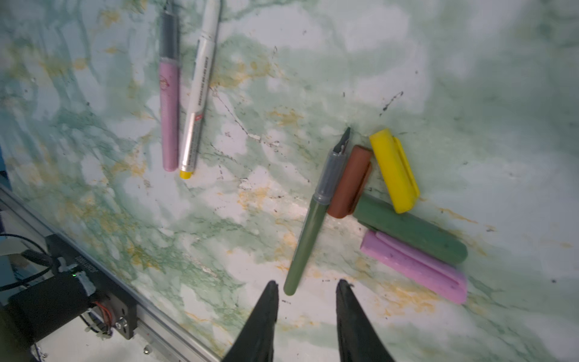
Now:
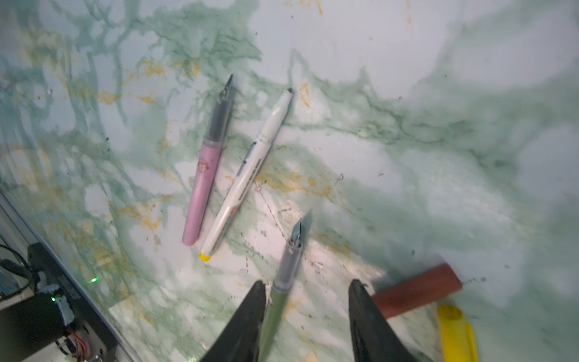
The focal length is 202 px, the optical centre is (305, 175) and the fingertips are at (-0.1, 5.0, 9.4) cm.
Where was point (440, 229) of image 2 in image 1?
[359, 62]
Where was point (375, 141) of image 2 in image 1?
[294, 2]
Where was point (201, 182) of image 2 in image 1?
[166, 101]
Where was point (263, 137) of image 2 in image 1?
[204, 33]
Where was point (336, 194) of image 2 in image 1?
[275, 68]
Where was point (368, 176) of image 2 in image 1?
[295, 39]
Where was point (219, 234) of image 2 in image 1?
[191, 146]
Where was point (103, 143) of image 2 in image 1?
[86, 110]
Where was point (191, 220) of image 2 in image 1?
[167, 141]
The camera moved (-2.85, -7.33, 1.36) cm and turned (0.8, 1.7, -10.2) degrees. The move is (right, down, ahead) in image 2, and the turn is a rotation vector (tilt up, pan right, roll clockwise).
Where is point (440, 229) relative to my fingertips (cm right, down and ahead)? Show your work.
Match in image 1: (359, 62)
Lens distortion: small
With the camera's turn undone = (359, 62) rotated by (-0.8, -1.7, 10.2) degrees = (371, 77)
Parallax in y = 77 - 229 = -152 px
Pixels from centre = 77 - 175 = -98 px
Depth = (focal length * move down - pixels from centre * move ahead) / parallax = (202 * (-7.33) - (-98) * 1.36) / (-152) = (-1480.66 - (-133.28)) / (-152) = -1347.38 / (-152) = 8.9 cm
Right of the camera ~ 5.9 cm
Down from the camera ~ 2.2 cm
From the fingertips = (right, down, depth) - fingertips = (5.9, 2.2, 8.9) - (-0.1, 5.0, 9.4) = (6.0, -2.8, -0.5) cm
Between the fingers? no
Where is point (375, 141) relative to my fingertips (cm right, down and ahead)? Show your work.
Match in image 1: (294, 2)
Lens distortion: small
With the camera's turn undone = (294, 2) rotated by (-0.8, -1.7, 10.2) degrees = (318, 7)
Parallax in y = 7 - 141 = -134 px
Pixels from centre = 7 - 175 = -168 px
Depth = (focal length * move down - pixels from centre * move ahead) / parallax = (202 * (-7.33) - (-168) * 1.36) / (-134) = (-1480.66 - (-228.48)) / (-134) = -1252.18 / (-134) = 9.3 cm
Right of the camera = (x - centre x) * depth / focal length = (375 - 305) * 9.3 / 202 = 3.2 cm
Down from the camera = (y - centre y) * depth / focal length = (141 - 175) * 9.3 / 202 = -1.6 cm
From the fingertips = (right, down, depth) - fingertips = (3.2, -1.6, 9.3) - (-0.1, 5.0, 9.4) = (3.3, -6.6, -0.1) cm
Between the fingers? no
